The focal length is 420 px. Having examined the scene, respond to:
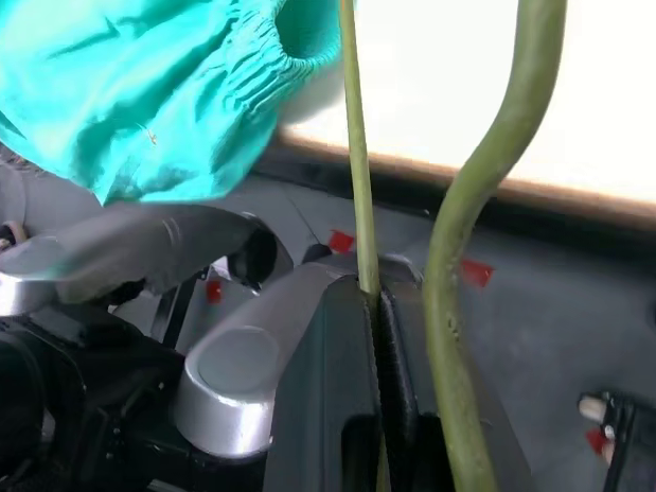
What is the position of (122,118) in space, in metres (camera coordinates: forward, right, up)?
(0.195, -0.096, 0.060)

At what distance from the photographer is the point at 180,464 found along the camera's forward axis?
0.25 meters

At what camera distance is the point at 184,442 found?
10.06 inches

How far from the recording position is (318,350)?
6.7 cm

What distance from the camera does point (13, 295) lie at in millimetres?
333

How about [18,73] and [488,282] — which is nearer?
[18,73]

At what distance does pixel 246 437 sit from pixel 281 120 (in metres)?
0.18

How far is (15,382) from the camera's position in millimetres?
243

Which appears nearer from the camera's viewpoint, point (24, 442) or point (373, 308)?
point (373, 308)

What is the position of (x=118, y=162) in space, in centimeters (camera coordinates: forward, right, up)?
(20.8, -10.5, 4.2)

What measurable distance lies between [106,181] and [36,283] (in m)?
0.19

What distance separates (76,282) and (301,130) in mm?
283

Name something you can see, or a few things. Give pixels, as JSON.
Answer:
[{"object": "hanger wire", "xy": [462, 206]}]

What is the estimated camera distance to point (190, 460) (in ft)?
0.82

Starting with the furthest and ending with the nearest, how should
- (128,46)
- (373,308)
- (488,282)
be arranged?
(488,282), (128,46), (373,308)

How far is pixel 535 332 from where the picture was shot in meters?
0.83

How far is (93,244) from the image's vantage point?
1.308 feet

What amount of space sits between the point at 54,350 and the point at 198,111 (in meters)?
0.20
